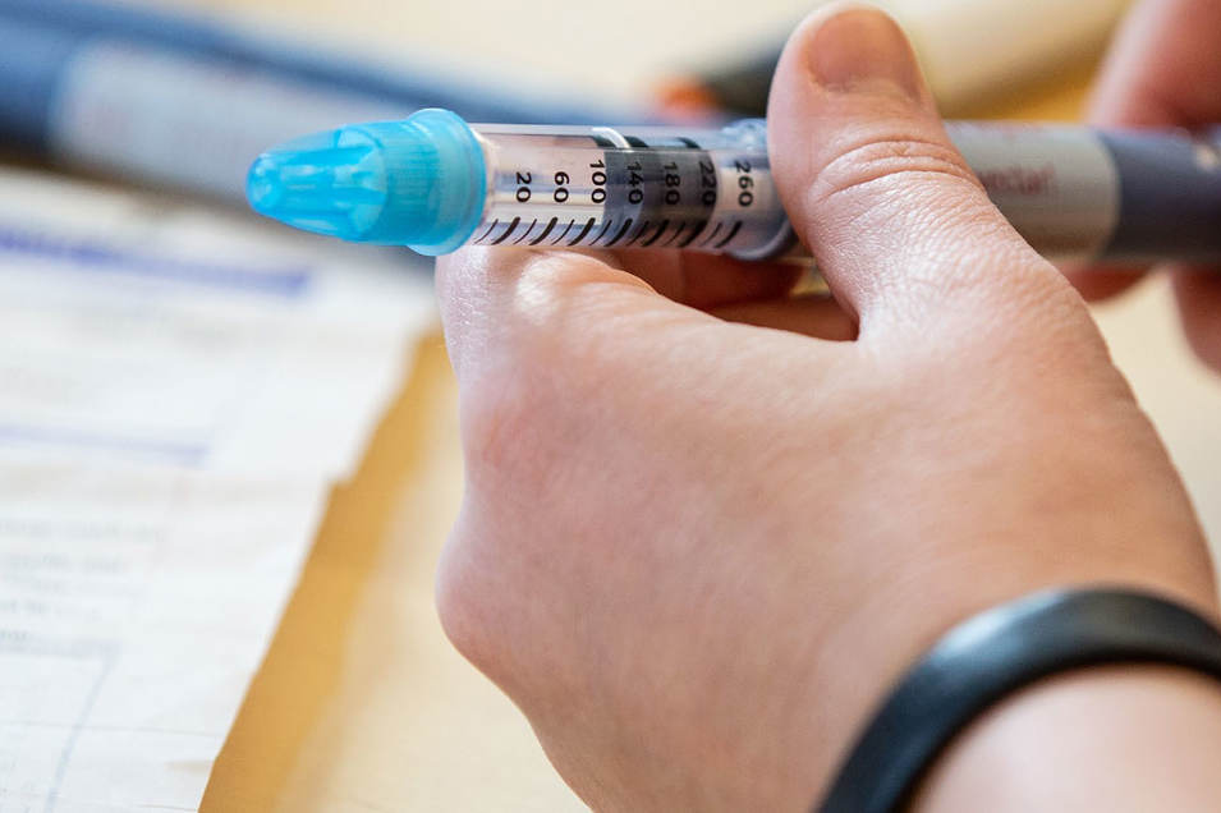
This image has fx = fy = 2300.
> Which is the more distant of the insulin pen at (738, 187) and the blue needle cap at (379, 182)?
the insulin pen
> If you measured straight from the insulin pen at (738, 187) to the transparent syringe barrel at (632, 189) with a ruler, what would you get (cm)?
1.7 cm
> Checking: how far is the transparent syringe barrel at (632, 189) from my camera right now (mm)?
286 mm
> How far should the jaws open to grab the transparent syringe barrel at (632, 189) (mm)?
15 mm
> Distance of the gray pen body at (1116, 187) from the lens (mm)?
338 mm
